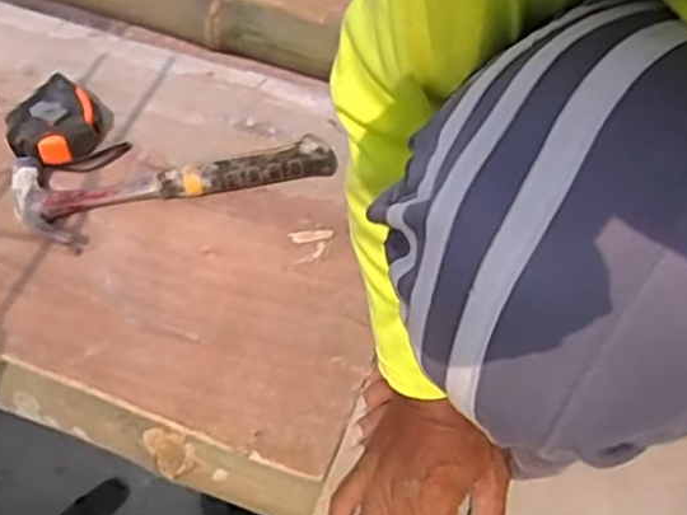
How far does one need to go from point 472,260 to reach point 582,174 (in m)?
0.034

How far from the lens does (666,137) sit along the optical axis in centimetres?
18.2

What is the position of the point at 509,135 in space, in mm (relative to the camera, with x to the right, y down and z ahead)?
(43, -32, 202)

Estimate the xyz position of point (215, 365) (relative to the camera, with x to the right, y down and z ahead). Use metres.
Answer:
(-0.100, 0.084, 0.596)

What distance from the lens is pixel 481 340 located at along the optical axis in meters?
0.205

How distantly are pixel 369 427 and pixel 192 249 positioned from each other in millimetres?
227

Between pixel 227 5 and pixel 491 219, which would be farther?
pixel 227 5

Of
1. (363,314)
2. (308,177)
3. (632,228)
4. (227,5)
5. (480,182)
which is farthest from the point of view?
(227,5)

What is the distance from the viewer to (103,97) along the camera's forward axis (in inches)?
30.29

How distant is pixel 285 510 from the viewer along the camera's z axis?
1.802ft

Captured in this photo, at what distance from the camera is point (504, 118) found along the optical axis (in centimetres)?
20.8

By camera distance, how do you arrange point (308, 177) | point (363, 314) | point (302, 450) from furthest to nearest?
point (308, 177)
point (363, 314)
point (302, 450)

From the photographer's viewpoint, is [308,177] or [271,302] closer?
[271,302]

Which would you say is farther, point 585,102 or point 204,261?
point 204,261

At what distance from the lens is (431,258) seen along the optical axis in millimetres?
214

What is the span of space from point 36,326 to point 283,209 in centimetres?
23.2

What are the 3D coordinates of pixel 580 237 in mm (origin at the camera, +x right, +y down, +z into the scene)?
(57, -5, 186)

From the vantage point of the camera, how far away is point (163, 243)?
665mm

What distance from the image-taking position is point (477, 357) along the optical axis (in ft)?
0.683

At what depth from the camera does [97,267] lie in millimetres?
651

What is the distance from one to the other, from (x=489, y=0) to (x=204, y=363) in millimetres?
402

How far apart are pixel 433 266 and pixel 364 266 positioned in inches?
9.65

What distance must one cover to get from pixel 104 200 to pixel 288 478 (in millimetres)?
298
